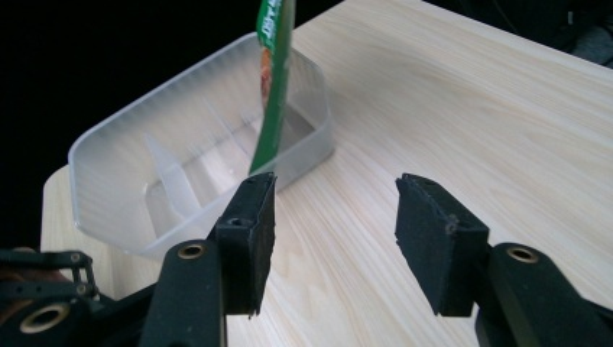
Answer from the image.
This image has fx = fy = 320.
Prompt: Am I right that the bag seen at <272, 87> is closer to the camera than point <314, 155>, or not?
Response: yep

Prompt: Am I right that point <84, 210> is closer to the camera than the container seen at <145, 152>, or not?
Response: yep

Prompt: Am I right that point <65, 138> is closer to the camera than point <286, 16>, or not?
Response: nope

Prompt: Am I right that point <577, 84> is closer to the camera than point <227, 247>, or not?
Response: nope

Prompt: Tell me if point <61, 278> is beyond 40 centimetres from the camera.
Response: nope

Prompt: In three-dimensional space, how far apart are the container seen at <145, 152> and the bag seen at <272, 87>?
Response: 20.5 centimetres

